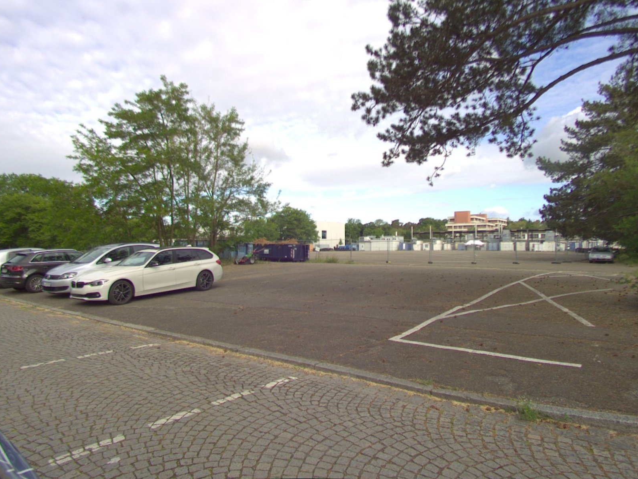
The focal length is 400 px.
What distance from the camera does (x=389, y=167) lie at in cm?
1125

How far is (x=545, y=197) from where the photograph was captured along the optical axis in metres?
40.5

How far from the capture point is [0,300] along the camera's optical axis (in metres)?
12.6

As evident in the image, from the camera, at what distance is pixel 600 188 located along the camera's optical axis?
35025mm

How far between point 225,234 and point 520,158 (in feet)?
58.5

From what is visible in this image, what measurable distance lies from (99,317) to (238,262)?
17.6m

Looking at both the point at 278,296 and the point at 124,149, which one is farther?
the point at 124,149

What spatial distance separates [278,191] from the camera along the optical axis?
85.9 feet

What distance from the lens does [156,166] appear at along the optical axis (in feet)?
70.8

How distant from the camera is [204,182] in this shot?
2400cm

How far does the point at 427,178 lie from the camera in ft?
39.9

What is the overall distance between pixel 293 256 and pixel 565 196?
27.6 m

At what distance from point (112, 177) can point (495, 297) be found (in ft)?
55.1

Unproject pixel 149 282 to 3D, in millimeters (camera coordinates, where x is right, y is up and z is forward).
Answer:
(-4805, -1196, 11158)

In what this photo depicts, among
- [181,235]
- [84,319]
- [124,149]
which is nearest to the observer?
[84,319]

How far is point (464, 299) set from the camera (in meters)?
9.89

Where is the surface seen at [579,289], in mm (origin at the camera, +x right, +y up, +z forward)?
(7301, -1383, 11392)

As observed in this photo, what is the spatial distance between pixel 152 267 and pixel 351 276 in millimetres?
8069

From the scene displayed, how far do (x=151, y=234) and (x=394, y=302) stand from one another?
54.3ft

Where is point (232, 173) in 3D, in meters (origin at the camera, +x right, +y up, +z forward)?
(-5.43, 4.01, 24.67)

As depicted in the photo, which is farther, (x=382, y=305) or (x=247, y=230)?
(x=247, y=230)

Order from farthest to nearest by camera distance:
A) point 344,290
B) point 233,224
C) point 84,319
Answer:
point 233,224 > point 344,290 > point 84,319
